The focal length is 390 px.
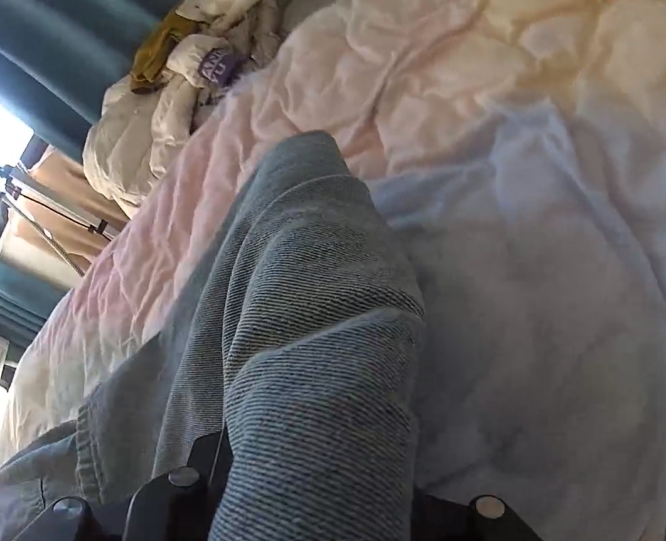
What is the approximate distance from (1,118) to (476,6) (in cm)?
166.8

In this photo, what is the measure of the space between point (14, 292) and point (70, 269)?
0.310 meters

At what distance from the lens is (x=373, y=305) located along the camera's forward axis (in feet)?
0.332

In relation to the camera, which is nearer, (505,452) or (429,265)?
(505,452)

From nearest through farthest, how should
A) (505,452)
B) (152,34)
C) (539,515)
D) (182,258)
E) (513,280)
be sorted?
(539,515) → (505,452) → (513,280) → (182,258) → (152,34)

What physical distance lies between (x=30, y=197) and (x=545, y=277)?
4.398 ft

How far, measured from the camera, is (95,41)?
0.959 m

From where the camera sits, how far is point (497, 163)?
206mm

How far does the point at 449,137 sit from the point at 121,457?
30.6 centimetres

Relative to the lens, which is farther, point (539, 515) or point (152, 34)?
point (152, 34)

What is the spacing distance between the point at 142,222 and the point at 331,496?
0.440 m

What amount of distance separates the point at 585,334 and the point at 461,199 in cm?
10.3

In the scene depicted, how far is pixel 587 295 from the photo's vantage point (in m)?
0.142

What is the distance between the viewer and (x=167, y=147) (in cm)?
83.2

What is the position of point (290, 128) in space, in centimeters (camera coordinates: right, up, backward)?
(-3.4, 12.7, -32.8)

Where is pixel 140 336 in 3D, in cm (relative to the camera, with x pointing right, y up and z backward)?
(-18.8, -6.3, -33.9)

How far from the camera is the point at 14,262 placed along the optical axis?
1286mm

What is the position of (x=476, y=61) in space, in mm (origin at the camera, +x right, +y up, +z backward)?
(113, 157, -246)

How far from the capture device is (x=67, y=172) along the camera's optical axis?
1172 millimetres

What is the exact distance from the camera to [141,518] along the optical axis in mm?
57

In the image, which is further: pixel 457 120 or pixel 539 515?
pixel 457 120

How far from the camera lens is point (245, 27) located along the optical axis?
0.767 meters

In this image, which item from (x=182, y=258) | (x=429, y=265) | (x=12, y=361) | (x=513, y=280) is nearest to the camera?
(x=513, y=280)
